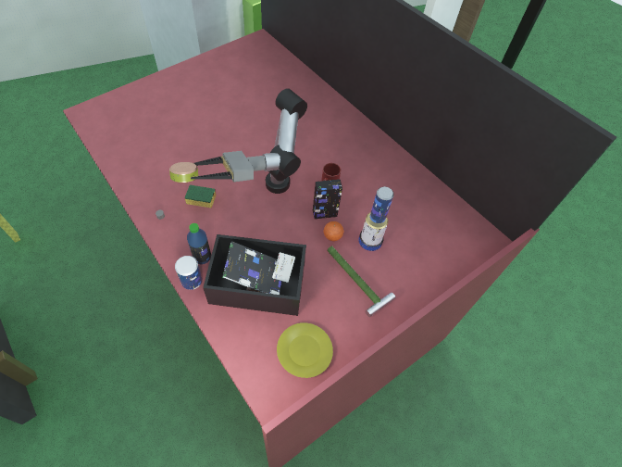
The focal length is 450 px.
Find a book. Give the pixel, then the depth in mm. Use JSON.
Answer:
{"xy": [251, 269], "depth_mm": 1412}

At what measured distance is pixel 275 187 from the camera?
5.580 feet

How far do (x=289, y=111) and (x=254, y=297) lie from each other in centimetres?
60.4

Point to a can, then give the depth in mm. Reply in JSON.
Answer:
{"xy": [381, 205], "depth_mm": 1413}

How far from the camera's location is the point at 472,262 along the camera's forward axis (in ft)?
5.278

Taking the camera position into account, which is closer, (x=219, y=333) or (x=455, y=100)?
(x=219, y=333)

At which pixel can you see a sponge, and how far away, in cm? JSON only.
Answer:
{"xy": [200, 195], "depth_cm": 165.5}

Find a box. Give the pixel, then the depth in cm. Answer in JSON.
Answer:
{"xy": [327, 198], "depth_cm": 157.9}

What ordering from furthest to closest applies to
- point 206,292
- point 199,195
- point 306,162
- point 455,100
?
point 306,162, point 199,195, point 455,100, point 206,292

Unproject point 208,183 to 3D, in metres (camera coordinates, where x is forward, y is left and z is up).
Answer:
(1.740, 0.404, 0.199)

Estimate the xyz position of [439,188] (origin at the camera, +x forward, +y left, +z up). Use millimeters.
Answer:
(1787, -497, 175)

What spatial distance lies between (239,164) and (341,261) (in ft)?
1.597

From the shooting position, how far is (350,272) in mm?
1531

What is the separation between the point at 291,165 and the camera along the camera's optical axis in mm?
1430

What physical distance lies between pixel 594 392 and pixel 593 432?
0.652 feet

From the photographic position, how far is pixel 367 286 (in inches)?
59.21

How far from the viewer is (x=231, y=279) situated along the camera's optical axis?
53.37 inches

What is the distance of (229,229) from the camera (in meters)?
1.626

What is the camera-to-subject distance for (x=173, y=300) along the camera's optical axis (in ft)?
8.088

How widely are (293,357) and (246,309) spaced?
222mm

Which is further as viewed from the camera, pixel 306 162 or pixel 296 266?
pixel 306 162
